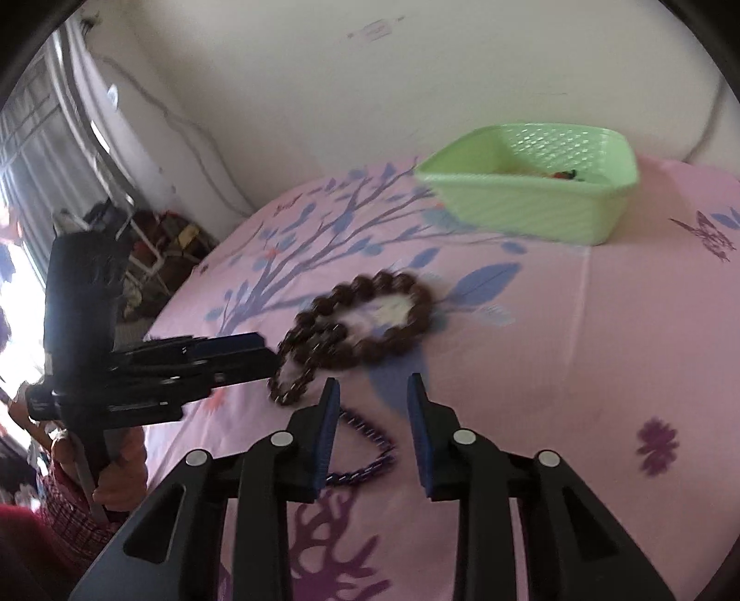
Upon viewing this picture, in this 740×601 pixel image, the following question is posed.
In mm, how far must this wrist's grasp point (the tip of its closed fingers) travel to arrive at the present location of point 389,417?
21

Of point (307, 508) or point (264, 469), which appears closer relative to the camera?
point (264, 469)

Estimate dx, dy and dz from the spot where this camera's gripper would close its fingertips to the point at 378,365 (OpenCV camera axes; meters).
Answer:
(0.003, -0.007, 0.036)

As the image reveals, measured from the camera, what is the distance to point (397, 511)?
105 mm

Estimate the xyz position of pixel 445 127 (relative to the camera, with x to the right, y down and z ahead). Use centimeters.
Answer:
(9.7, -24.8, 30.7)

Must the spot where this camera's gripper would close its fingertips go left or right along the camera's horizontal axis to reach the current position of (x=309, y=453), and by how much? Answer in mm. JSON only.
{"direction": "left", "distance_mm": 19}

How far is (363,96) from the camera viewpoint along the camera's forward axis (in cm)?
31.6

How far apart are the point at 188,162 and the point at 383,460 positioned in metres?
0.776

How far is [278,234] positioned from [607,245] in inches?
16.01

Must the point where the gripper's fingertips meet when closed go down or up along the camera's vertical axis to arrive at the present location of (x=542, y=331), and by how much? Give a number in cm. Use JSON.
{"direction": "up", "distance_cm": 2.8}

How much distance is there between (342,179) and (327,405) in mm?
444

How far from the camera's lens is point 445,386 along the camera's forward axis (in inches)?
5.43

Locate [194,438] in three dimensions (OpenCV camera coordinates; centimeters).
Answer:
(-15.0, 10.4, 19.1)

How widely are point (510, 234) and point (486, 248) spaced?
0.94 inches

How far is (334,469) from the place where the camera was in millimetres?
131

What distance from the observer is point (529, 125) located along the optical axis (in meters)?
0.220

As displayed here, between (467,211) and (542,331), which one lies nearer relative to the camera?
(542,331)

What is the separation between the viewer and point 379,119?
342 mm

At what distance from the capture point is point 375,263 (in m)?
0.235

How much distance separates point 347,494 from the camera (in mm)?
119

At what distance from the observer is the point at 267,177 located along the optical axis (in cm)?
56.6

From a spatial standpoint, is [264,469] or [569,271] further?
[569,271]

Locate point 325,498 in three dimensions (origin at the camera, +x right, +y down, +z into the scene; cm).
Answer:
(-2.4, 9.3, 12.2)

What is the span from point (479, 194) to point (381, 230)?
0.380 feet

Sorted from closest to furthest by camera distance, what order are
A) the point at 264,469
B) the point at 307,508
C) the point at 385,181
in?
1. the point at 264,469
2. the point at 307,508
3. the point at 385,181

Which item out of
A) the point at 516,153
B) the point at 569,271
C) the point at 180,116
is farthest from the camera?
the point at 180,116
